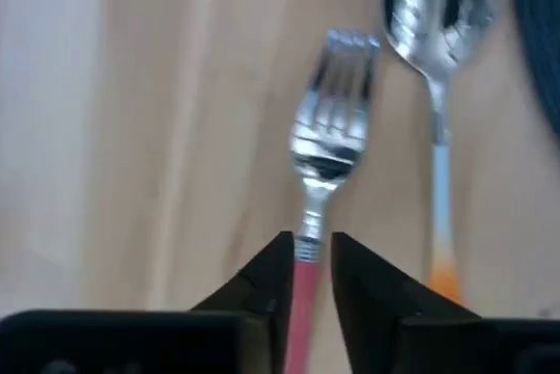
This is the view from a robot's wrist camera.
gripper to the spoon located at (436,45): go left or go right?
Right.
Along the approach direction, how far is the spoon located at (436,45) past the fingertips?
Approximately 5.3 cm.
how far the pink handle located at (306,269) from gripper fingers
Approximately 5.1 cm.
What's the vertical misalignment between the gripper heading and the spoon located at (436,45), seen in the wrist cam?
Up by 6.5 cm.
